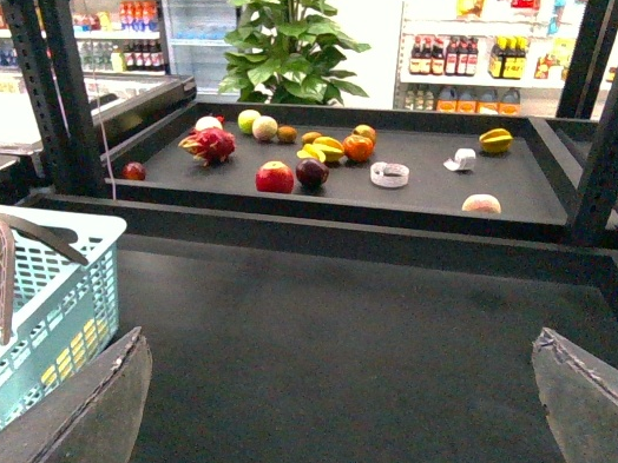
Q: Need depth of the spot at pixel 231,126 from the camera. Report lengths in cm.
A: 159.3 centimetres
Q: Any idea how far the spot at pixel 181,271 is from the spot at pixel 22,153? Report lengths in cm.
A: 44.6 centimetres
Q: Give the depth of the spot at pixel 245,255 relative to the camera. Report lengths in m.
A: 0.918 metres
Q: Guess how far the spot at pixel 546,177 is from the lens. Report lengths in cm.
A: 120.9 centimetres
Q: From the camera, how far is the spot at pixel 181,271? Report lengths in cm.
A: 87.5 centimetres
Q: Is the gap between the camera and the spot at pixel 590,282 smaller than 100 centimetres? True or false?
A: true
